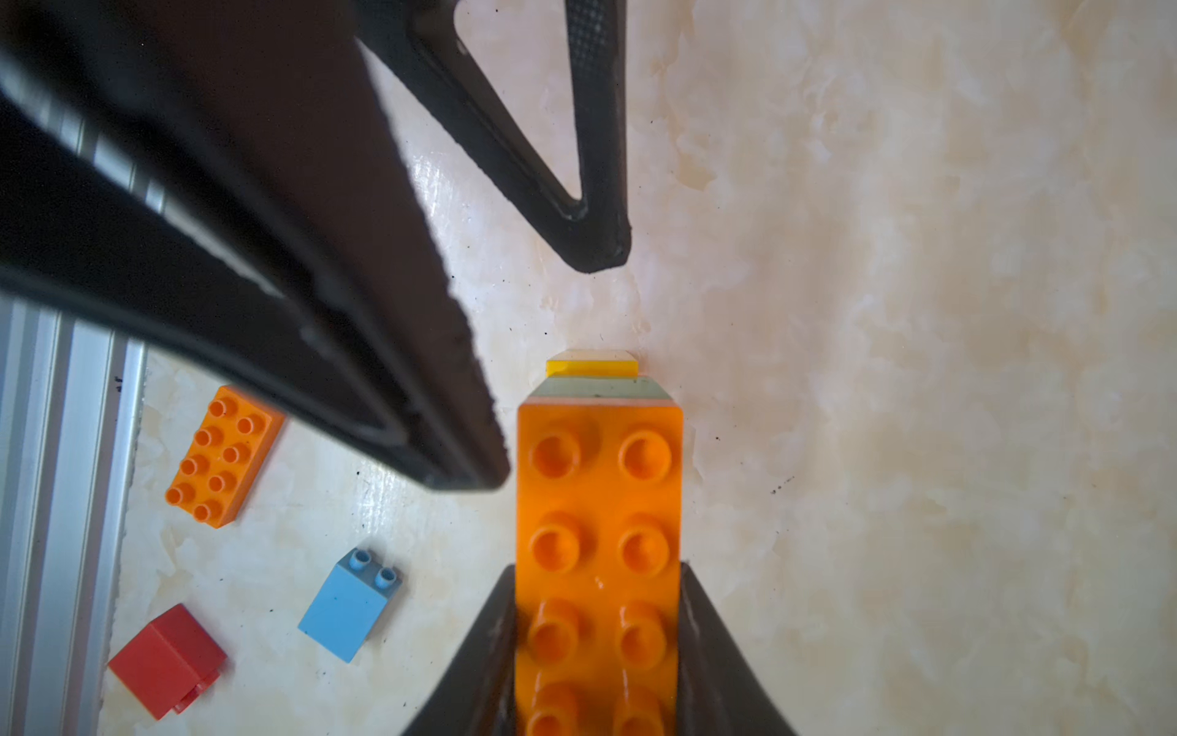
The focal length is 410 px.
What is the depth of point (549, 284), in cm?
21.7
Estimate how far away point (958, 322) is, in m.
0.216
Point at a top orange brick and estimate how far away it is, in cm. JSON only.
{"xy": [239, 427], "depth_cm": 21.0}
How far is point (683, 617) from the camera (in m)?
0.071
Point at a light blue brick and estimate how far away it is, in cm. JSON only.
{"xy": [357, 591], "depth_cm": 21.0}
